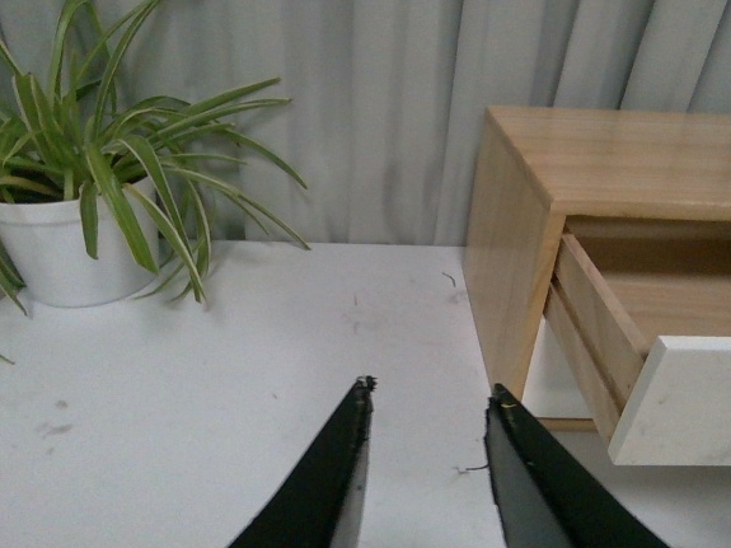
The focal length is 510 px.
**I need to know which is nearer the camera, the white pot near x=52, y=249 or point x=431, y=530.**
Point x=431, y=530

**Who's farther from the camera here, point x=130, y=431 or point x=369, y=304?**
Point x=369, y=304

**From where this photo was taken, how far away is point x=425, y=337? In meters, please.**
~0.536 meters

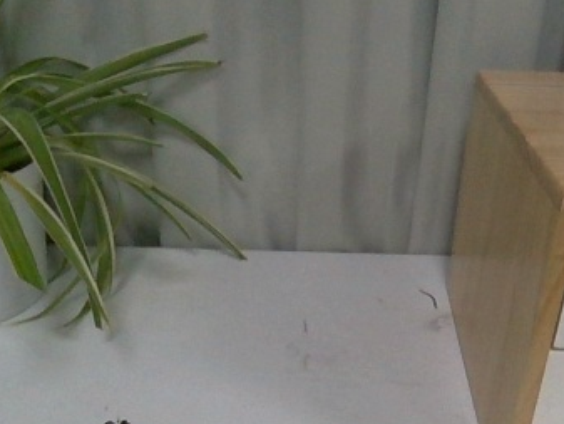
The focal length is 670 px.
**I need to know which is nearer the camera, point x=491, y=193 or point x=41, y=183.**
Point x=491, y=193

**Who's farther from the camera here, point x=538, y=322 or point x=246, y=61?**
Point x=246, y=61

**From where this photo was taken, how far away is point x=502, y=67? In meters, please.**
~0.586 meters

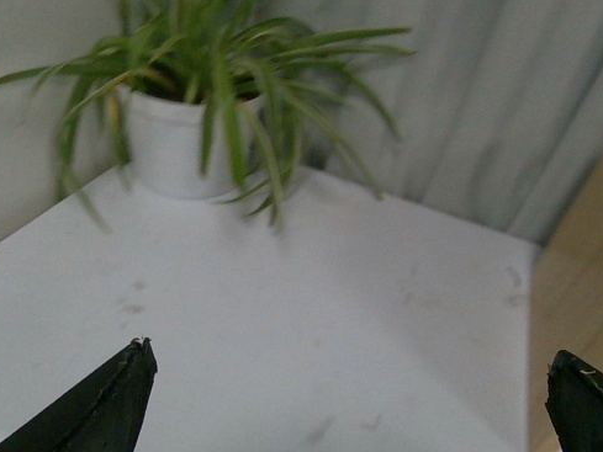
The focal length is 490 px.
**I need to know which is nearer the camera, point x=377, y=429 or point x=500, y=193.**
Point x=377, y=429

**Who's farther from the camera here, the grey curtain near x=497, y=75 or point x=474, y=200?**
Point x=474, y=200

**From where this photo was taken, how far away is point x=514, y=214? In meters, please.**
~0.638 meters

